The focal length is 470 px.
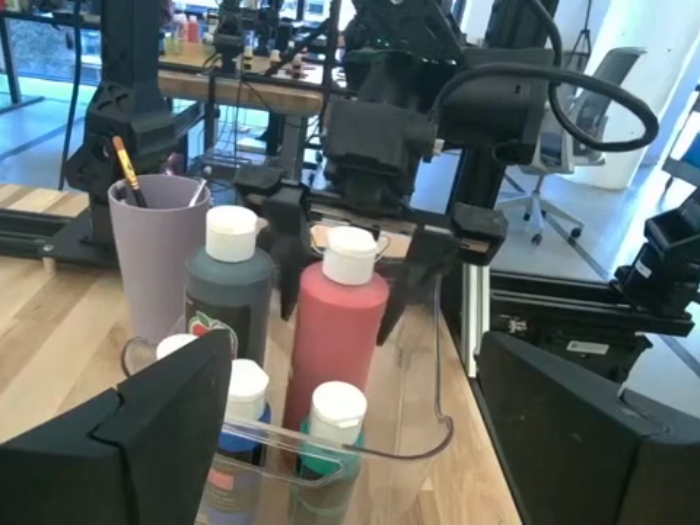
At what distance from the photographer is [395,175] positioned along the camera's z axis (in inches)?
11.70

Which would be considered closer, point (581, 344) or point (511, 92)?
point (511, 92)

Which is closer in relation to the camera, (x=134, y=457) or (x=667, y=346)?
(x=134, y=457)

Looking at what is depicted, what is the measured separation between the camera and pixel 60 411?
1.033 feet

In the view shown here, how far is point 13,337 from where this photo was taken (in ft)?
1.21

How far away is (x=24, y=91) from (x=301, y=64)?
332.2cm

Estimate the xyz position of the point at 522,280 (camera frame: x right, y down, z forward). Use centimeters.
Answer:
(20.0, 2.1, 56.7)

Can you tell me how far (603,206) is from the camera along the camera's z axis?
3837mm

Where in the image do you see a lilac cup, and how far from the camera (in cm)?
(153,248), 34.0 cm

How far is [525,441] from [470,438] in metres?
0.30

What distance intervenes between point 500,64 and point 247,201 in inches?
7.56

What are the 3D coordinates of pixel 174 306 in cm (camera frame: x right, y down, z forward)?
(-14.0, 3.5, 36.6)

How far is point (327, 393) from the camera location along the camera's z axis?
0.23 metres

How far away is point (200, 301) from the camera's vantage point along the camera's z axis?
0.810 feet

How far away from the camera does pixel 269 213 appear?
0.31 metres

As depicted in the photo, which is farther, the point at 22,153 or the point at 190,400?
the point at 22,153

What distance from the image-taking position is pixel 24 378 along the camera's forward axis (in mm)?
335

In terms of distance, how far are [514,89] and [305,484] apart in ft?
0.89
